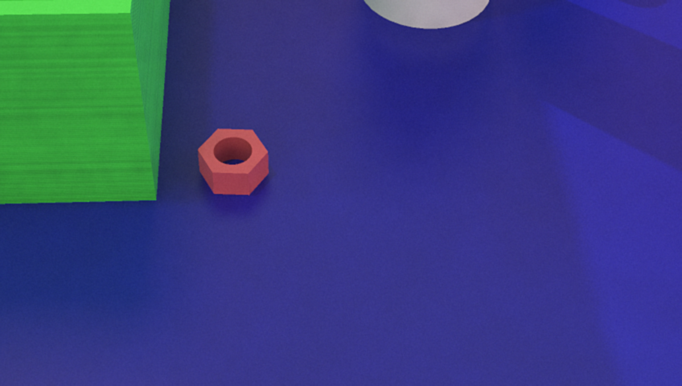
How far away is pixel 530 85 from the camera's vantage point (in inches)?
15.64

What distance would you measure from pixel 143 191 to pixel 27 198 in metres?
0.036

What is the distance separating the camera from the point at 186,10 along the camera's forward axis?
420 millimetres

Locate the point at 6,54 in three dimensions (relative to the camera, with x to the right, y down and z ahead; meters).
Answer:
(-0.092, -0.038, 0.309)

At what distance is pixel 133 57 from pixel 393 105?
0.353 feet

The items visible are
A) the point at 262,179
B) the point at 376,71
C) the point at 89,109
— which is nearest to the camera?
the point at 89,109

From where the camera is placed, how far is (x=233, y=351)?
1.048ft

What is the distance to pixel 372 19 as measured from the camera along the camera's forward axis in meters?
0.419

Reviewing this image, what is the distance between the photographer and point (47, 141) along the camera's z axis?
0.334 metres

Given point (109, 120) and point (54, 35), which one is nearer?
point (54, 35)

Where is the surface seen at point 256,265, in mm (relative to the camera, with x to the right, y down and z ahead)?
(-25, 22, 340)

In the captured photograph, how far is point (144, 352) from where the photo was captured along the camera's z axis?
0.318 m

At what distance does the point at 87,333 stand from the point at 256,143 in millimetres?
81

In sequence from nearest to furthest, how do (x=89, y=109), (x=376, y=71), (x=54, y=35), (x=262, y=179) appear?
(x=54, y=35)
(x=89, y=109)
(x=262, y=179)
(x=376, y=71)

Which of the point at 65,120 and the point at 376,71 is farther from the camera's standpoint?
the point at 376,71

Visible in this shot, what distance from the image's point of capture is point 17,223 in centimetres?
34.9

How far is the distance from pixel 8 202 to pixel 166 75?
0.074 meters

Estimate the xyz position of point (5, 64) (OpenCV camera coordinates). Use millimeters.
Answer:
(-93, -35, 312)

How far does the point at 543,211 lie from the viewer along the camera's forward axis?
14.09 inches

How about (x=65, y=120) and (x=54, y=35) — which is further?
(x=65, y=120)

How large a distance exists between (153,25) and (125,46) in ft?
0.172

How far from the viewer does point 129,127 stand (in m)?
0.332

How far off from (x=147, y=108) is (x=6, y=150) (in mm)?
44
